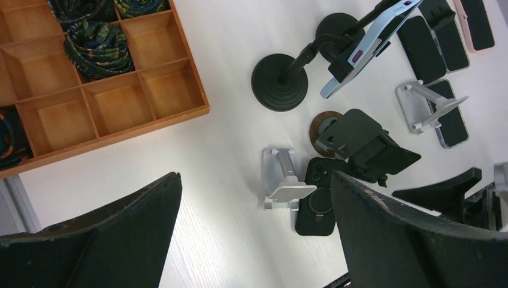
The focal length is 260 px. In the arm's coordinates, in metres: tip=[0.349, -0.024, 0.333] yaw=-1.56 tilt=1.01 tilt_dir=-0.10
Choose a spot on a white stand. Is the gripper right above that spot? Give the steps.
White stand: pixel (284, 190)
Spot straight below the gripper: (222, 176)
Error right in the image ≈ 0.092 m
Error up in the image ≈ -0.022 m
Image right, in the arm's axes = (cos(yaw), sin(yaw)) = (cos(-1.56), sin(-1.56)) = (0.011, -1.000)
Image up, in the arm's axes = (-sin(yaw), cos(yaw)) = (1.000, 0.011)
Move = error right × image right + error up × image up = 0.092 × (0.011, -1.000) + (-0.022) × (1.000, 0.011) = (-0.021, -0.092) m
Target = tip + move = (0.349, -0.024) + (-0.021, -0.092) = (0.328, -0.116) m
Distance to move = √((-0.021)² + (-0.092)²) = 0.094 m
Lined up (within 0.02 m)? 0.094 ≥ 0.02, so no
